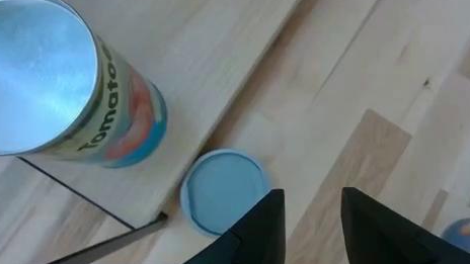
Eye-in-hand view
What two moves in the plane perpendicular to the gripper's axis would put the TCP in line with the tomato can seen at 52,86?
To center the tomato can seen at 52,86 on the tool axis, the gripper moves 0.102 m to the left and 0.033 m up.

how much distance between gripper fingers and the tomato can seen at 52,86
0.113 m in a straight line.

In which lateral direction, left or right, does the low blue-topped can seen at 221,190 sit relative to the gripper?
For the low blue-topped can seen at 221,190, it's left.

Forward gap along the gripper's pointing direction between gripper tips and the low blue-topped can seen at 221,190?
About 0.122 m, forward only.

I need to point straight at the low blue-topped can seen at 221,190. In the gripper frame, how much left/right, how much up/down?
The sideways and vertical offset from the gripper's axis to the low blue-topped can seen at 221,190 is 0.056 m to the left and 0.060 m down.

